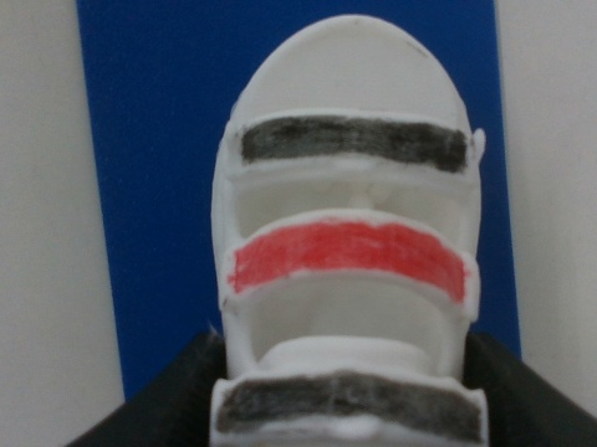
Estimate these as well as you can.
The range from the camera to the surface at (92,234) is 0.15 m.
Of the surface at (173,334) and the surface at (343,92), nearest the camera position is the surface at (343,92).
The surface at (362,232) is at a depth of 0.10 m.
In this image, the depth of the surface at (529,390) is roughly 0.09 m.
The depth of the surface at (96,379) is 0.15 m.
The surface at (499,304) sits 0.16 m from the camera.
